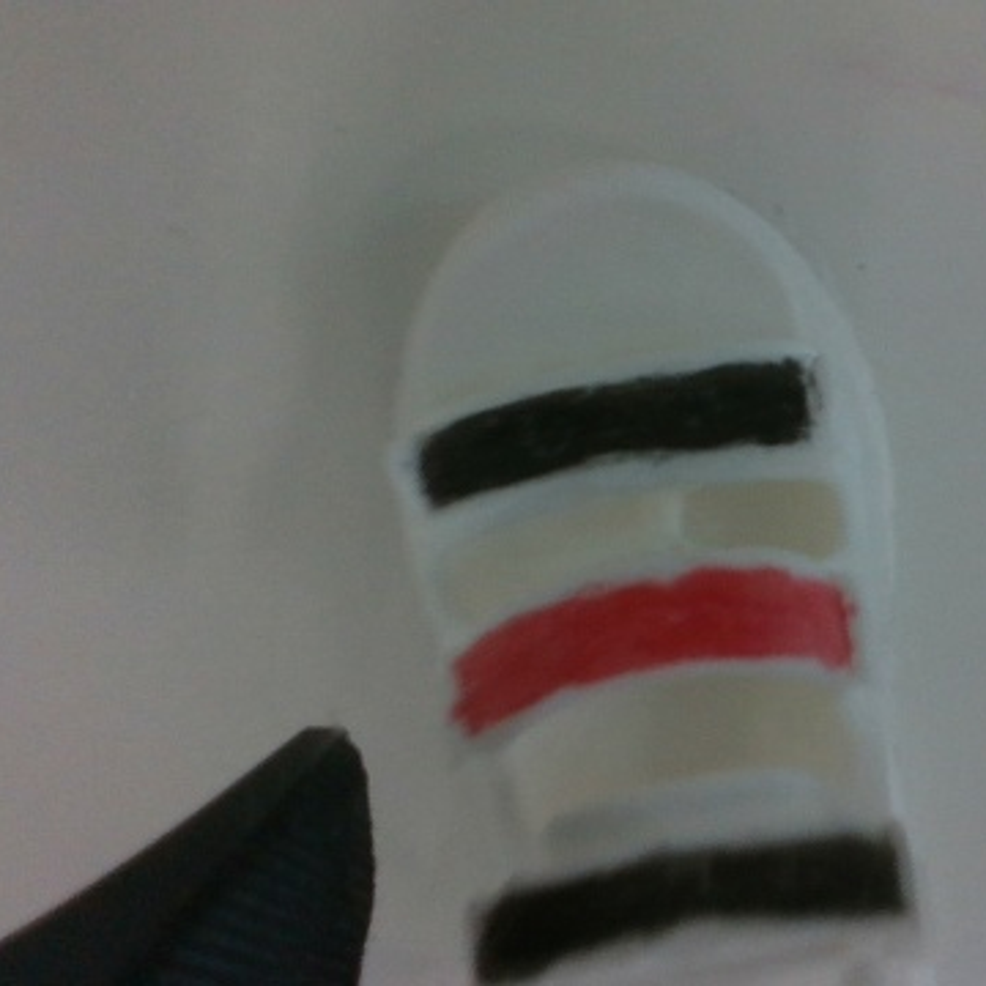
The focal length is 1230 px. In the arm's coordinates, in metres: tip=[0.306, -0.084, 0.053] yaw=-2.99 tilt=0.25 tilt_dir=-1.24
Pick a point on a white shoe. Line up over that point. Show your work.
White shoe: pixel (639, 592)
Spot straight below the gripper: (732, 833)
Offset right in the image ≈ -0.009 m
Offset up in the image ≈ 0.024 m
Image right, in the arm's axes = (cos(yaw), sin(yaw)) = (cos(-2.99), sin(-2.99)) = (-0.989, -0.151)
Image up, in the arm's axes = (-sin(yaw), cos(yaw)) = (0.151, -0.989)
Move = offset right · image right + offset up · image up = -0.009 · (-0.989, -0.151) + 0.024 · (0.151, -0.989) = (0.013, -0.022) m
New position = tip + move = (0.306, -0.084) + (0.013, -0.022) = (0.319, -0.106) m
Distance to move = √(0.013² + (-0.022)²) = 0.026 m
Lined up before the move (within 0.02 m)? 0.026 ≥ 0.02, so no
